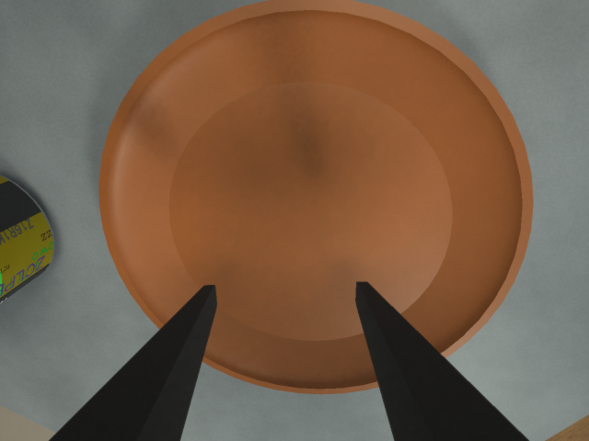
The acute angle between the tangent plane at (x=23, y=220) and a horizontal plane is 90 degrees.
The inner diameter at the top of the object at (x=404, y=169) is 15 centimetres.
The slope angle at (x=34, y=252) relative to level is 90 degrees.
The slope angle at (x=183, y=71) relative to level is 29 degrees.
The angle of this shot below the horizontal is 65 degrees.
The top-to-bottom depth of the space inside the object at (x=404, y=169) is 1 centimetre.
